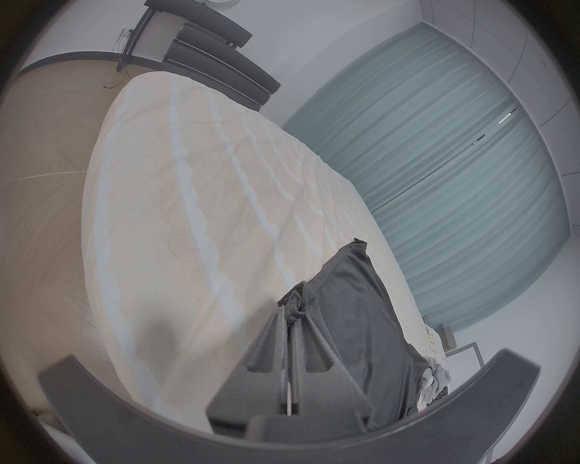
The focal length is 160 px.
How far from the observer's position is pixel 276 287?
5.90 inches

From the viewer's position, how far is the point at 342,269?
0.262m

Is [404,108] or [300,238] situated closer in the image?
[300,238]

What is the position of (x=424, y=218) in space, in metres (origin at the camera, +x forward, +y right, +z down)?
(1.180, 1.270, -0.129)

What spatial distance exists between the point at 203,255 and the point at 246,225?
5.7 cm

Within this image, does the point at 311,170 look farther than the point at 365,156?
No

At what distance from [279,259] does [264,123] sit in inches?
15.01

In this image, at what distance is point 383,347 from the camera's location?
9.09 inches

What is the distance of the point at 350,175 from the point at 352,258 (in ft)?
4.907

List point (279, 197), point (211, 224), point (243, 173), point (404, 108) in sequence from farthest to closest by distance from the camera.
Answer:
point (404, 108)
point (279, 197)
point (243, 173)
point (211, 224)

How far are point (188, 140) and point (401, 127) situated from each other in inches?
73.83

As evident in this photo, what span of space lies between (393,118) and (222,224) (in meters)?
1.949

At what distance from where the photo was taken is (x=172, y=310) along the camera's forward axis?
0.079 meters

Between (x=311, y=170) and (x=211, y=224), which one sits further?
(x=311, y=170)

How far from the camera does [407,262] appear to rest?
4.269ft

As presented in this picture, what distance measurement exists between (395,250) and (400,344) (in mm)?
1306

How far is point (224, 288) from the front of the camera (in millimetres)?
111

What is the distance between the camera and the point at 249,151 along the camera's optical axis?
24.3 cm

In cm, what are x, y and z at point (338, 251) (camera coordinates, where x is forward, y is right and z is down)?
(29.4, 9.5, 3.7)

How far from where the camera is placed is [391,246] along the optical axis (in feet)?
4.532

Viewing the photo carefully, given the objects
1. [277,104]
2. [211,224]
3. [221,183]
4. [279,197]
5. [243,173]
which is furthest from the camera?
[277,104]

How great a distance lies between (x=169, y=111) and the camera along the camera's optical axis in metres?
0.146

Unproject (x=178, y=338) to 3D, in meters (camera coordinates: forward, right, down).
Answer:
(0.073, -0.069, 0.066)
